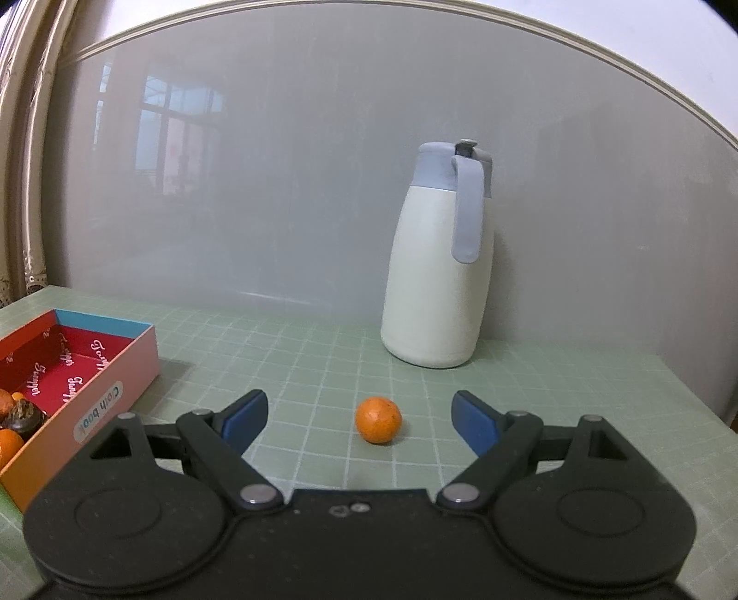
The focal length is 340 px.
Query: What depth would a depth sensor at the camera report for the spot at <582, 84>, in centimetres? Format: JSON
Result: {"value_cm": 36.9}
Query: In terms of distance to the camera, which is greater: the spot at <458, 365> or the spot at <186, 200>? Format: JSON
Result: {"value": "spot at <186, 200>"}
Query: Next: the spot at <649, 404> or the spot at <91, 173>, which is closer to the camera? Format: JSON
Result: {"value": "spot at <649, 404>"}
